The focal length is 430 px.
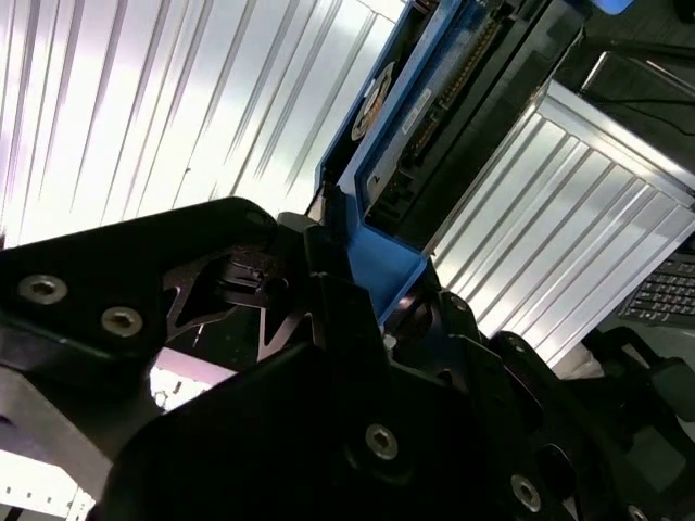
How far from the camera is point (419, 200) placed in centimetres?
12.4

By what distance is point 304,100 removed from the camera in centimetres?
49.5

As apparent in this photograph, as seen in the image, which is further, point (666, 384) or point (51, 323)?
point (666, 384)

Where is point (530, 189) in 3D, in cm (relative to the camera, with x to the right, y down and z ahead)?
(24.1, -9.0, 55.8)

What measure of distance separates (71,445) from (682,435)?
4.624 ft

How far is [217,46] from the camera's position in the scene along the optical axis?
464 millimetres

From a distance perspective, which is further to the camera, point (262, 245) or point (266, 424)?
point (262, 245)

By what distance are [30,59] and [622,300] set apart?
0.905m

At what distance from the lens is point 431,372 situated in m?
0.107

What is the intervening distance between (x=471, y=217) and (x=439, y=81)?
482mm

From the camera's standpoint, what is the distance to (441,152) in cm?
11.9

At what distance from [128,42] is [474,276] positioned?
0.524 metres

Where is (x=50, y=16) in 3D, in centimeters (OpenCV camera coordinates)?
(-31.0, -25.4, 44.7)

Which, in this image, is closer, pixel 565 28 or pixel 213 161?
pixel 565 28

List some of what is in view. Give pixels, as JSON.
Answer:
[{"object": "disk", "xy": [373, 103]}]

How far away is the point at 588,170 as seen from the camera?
545 mm

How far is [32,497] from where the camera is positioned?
35.85 inches

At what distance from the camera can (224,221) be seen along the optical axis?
10.1cm
